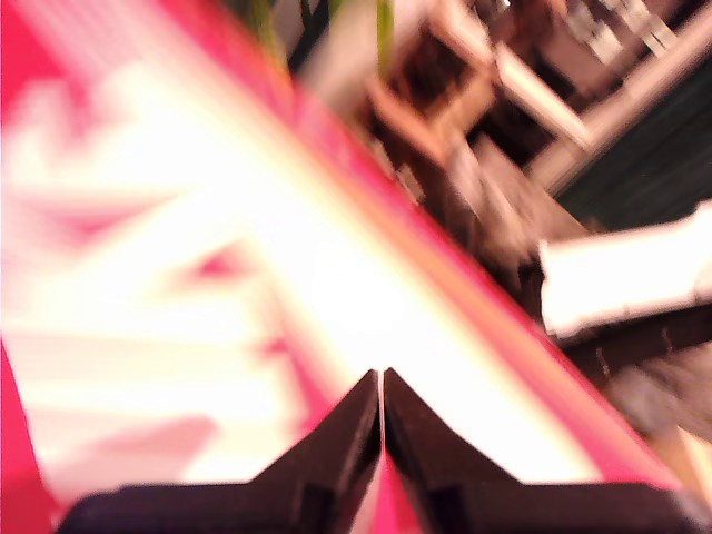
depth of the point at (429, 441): 91 millimetres
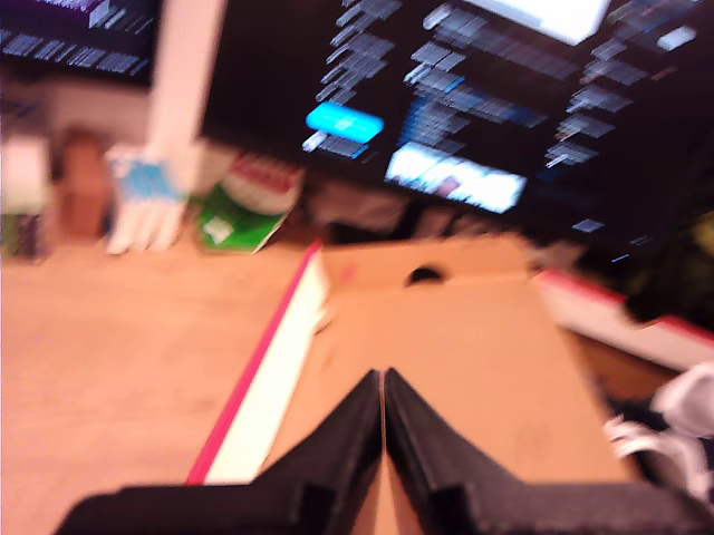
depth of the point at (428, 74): 481 millimetres
